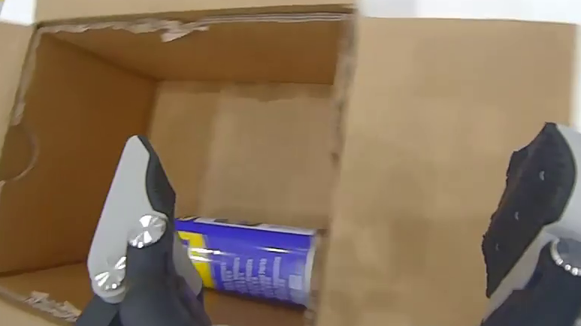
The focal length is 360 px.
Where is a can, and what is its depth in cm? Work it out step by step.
Pixel: (247, 263)
Edges: (238, 295), (248, 225)
Apparent size = √((248 − 238)² + (295 − 225)²) = 71 px
Physical size ≈ 5.9 cm
Distance = focal length × physical size ÷ apparent size = 360 × 5.9 ÷ 71 = 29.9 cm
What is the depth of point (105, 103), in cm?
38.3
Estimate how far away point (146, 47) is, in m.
0.33
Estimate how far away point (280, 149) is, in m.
0.38
